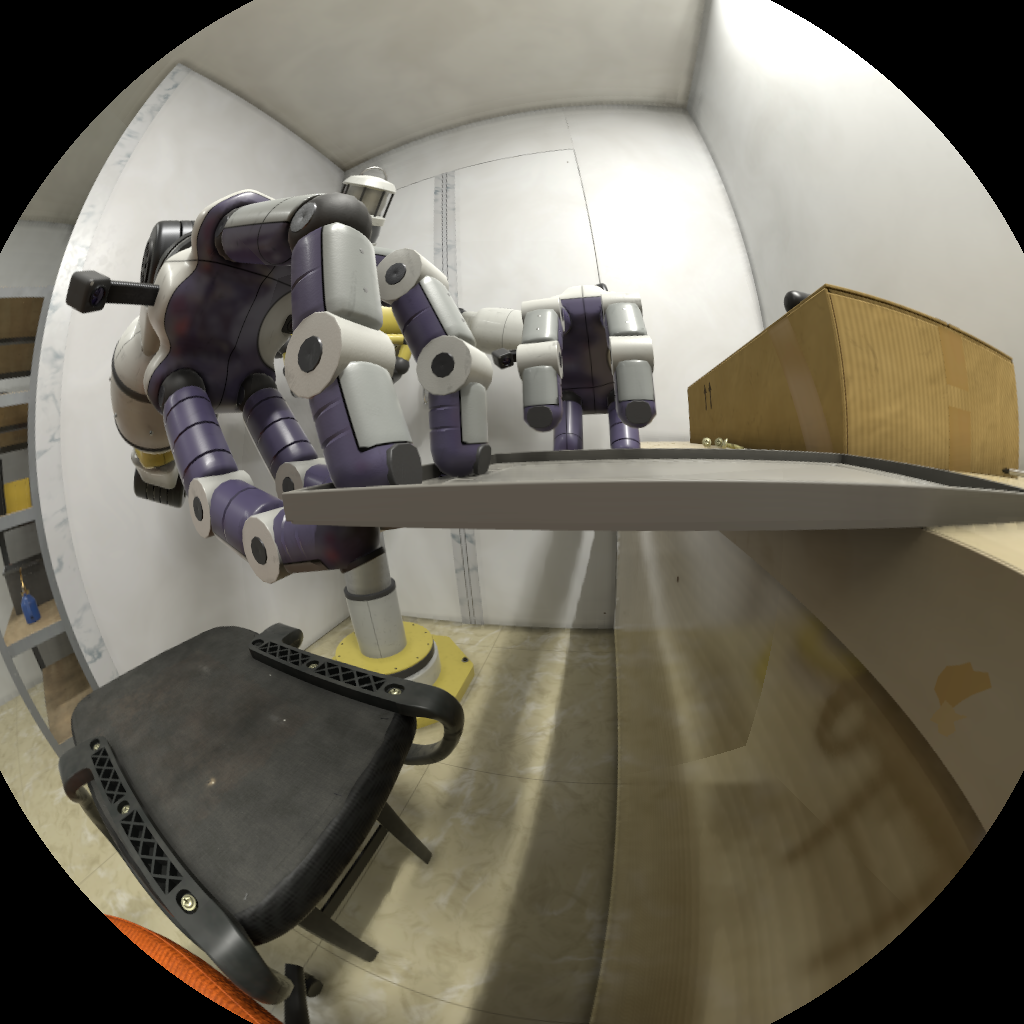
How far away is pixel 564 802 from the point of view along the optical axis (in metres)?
0.597

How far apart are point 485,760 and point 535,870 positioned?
35.3 centimetres

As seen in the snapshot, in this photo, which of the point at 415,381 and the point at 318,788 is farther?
the point at 415,381

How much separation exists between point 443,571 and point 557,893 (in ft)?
4.185

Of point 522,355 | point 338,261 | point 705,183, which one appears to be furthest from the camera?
point 705,183

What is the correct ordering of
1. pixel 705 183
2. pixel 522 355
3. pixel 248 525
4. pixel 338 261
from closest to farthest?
pixel 338 261, pixel 248 525, pixel 522 355, pixel 705 183

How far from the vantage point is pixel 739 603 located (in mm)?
162

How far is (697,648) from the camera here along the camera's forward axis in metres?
0.233

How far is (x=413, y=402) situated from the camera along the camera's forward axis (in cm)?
135.5

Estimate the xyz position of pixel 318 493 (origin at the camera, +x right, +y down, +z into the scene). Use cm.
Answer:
(-4.4, -0.4, 7.0)

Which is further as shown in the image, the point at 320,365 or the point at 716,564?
the point at 716,564

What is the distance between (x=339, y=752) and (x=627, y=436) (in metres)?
0.429

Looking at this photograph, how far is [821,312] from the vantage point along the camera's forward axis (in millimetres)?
163

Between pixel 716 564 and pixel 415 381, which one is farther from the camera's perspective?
pixel 415 381

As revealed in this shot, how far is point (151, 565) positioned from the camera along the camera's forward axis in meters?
0.622

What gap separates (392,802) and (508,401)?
4.390 ft

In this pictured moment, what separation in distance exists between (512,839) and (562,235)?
1.903m

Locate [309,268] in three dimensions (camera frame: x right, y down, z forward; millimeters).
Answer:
(-60, -72, 72)

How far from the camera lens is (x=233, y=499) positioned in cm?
10.8

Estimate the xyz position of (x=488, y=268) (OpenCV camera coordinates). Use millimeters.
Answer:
(-95, -989, 1162)

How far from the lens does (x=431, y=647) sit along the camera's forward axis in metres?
1.063

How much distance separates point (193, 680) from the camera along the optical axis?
0.314m

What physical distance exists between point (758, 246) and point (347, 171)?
2.179 m
